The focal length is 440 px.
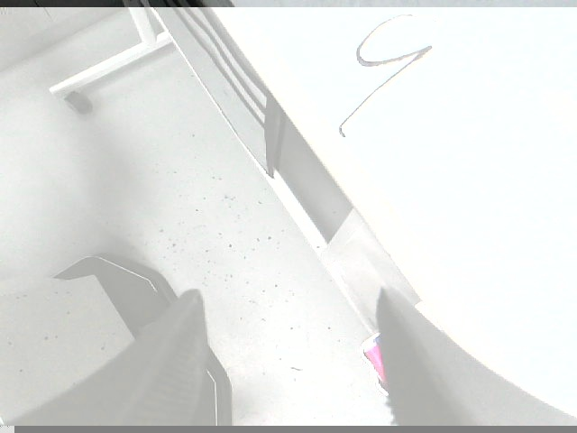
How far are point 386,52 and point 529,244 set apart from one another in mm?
141

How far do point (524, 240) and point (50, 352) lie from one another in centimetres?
64.1

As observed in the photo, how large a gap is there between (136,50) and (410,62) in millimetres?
1091

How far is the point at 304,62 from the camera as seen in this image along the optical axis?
31.2cm

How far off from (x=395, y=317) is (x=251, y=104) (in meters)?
0.48

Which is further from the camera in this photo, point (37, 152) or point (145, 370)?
point (37, 152)

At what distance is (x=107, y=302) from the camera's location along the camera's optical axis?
0.86m

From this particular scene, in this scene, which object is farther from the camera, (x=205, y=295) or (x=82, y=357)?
(x=205, y=295)

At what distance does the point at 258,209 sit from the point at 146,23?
528 millimetres

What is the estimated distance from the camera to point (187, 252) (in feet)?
3.61

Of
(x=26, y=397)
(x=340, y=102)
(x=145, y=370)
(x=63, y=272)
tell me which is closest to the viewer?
(x=145, y=370)

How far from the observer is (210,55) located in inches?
22.96

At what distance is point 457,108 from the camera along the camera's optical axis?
10.08 inches

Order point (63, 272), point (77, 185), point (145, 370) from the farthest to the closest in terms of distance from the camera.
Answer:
point (77, 185) → point (63, 272) → point (145, 370)

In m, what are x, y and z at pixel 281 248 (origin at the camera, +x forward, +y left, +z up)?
(1.108, 0.026, -0.104)

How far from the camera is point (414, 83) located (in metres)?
0.27

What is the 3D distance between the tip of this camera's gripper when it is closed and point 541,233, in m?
0.19

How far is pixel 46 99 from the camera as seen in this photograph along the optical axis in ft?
3.97

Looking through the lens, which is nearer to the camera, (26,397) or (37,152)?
(26,397)

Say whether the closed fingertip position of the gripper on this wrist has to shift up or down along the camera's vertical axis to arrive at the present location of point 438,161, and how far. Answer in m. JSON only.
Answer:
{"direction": "up", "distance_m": 0.059}

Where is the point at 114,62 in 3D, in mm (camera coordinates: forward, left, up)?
(1209, 482, 392)

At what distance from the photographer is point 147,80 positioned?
123.8 cm

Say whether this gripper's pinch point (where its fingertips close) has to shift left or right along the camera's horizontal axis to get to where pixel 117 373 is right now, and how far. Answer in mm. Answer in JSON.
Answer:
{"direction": "left", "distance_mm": 31}

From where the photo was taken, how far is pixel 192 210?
3.728 feet

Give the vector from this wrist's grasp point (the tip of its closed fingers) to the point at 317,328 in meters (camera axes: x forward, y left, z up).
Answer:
(0.949, -0.061, -0.261)

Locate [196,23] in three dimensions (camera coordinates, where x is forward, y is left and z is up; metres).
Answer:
(0.560, 0.121, 0.231)

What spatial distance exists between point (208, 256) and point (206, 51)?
61.1cm
